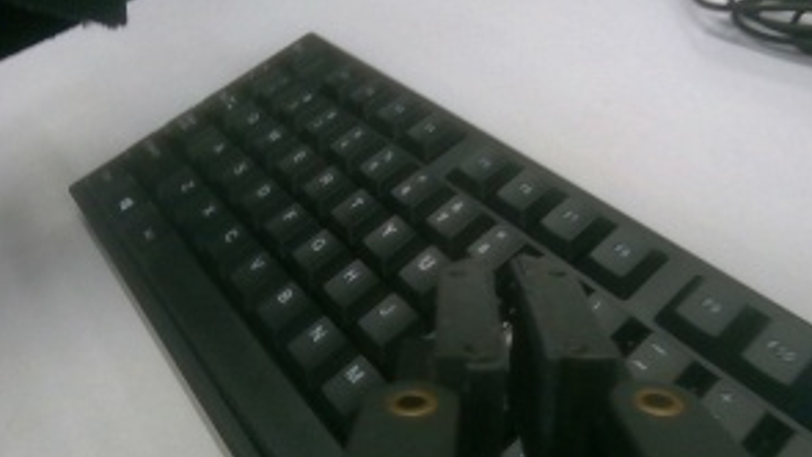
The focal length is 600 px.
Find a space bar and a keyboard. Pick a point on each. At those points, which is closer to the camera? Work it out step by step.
Space bar: pixel (293, 439), depth ~ 15.4 cm
Keyboard: pixel (284, 216), depth ~ 20.3 cm
Compare the depths: 15.4 < 20.3
Answer: space bar
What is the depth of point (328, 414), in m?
0.158
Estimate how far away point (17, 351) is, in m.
0.215
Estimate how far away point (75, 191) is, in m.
0.241
